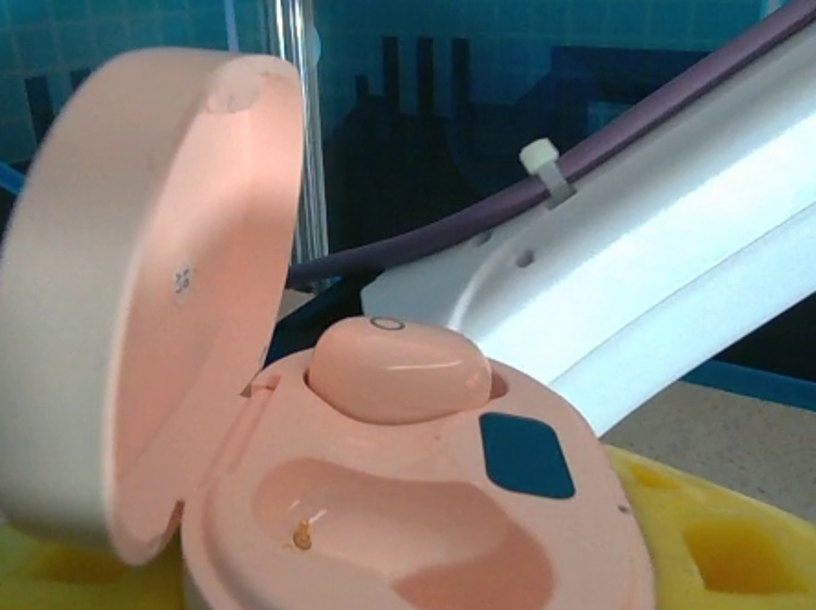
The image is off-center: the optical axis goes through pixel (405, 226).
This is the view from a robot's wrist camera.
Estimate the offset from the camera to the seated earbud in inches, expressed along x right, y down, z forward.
(-0.1, 0.6, 3.0)
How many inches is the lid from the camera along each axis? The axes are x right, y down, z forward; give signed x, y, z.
(-0.7, 0.1, 2.0)
